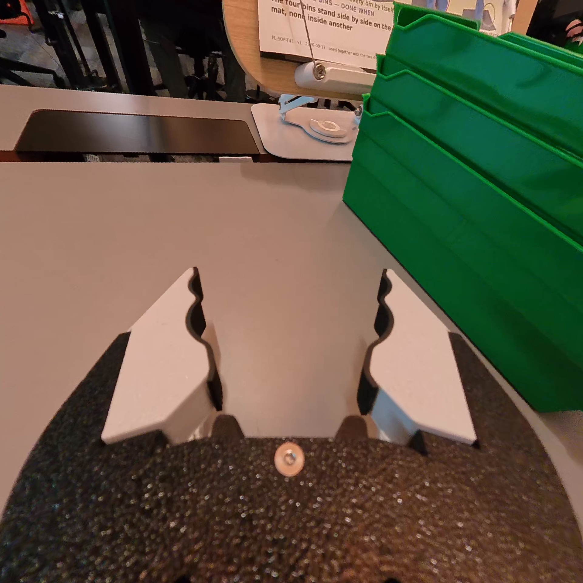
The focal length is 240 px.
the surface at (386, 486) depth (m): 0.046
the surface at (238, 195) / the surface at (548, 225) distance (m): 0.252
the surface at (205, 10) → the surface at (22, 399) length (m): 1.634
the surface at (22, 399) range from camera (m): 0.135
